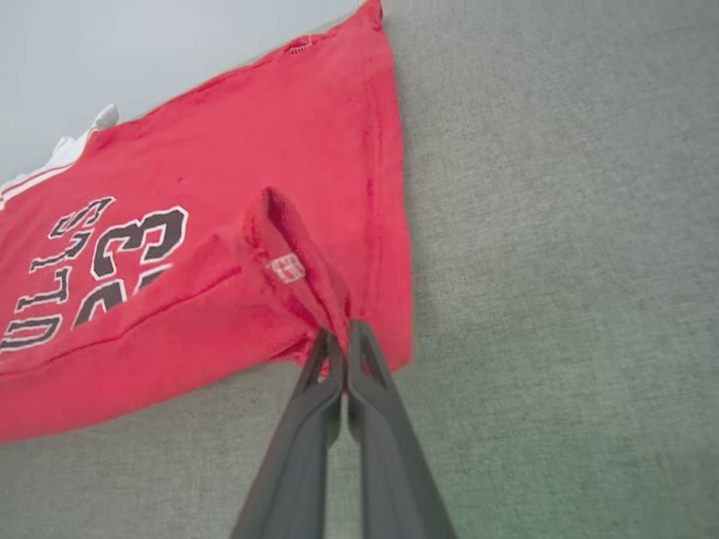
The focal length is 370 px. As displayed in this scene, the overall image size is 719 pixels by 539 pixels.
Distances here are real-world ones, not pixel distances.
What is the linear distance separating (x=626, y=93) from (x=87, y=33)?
0.59 metres

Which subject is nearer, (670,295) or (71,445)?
(670,295)

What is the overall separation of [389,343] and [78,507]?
19.1cm

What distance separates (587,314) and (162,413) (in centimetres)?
19.9

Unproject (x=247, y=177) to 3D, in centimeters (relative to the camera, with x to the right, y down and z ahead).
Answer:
(-6.7, -5.5, 21.6)

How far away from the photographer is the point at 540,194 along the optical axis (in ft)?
0.53

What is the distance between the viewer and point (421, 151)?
7.72 inches

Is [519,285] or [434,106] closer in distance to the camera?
[519,285]

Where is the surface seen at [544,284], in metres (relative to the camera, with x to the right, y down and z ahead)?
(0.071, 0.006, 0.146)

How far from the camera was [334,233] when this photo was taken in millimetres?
171

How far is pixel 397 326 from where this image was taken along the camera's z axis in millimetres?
151

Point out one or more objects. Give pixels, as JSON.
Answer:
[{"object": "tag", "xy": [288, 267]}]

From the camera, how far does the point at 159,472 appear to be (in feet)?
0.57

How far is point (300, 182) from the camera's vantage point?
0.20 metres

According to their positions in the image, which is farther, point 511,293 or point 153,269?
point 153,269

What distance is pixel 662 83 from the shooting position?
0.553 ft

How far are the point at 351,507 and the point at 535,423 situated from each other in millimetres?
76

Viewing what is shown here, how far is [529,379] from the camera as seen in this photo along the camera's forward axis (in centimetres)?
13.5
